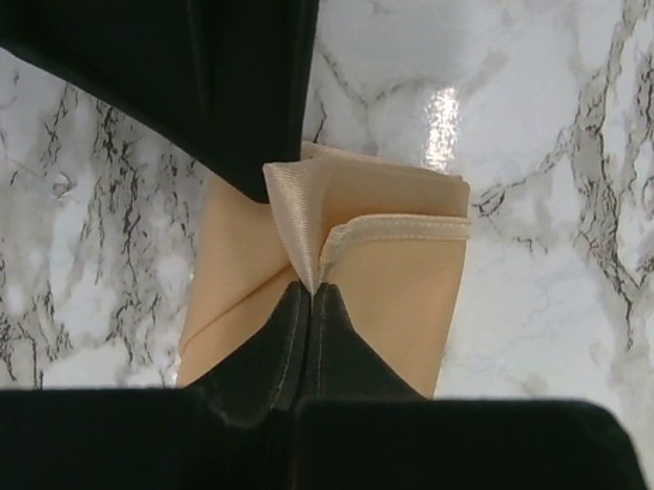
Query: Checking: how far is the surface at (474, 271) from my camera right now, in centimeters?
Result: 20.4 centimeters from the camera.
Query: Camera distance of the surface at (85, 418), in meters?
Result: Roughly 0.033 meters from the viewpoint.
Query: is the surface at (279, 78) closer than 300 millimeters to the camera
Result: yes
